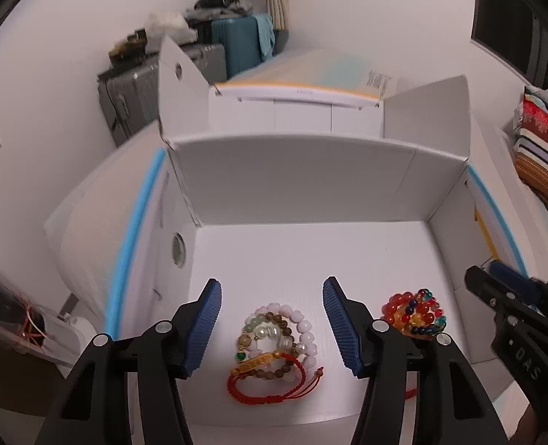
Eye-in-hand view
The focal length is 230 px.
The range from the camera to the open white box at (310, 253) is 0.25 m.
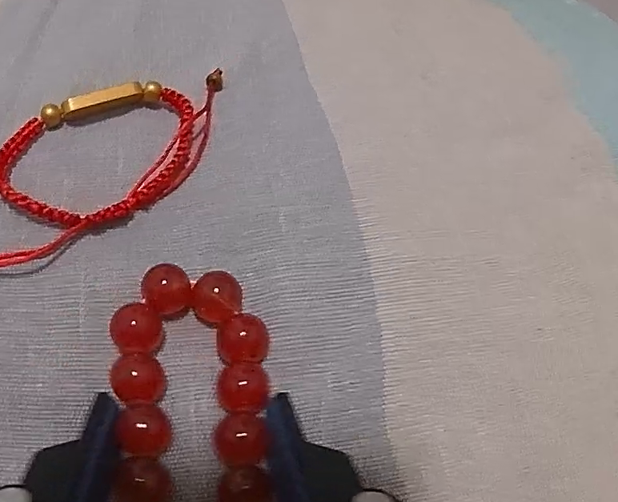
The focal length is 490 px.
The range from the camera to the surface at (546, 424) is 0.13 m.
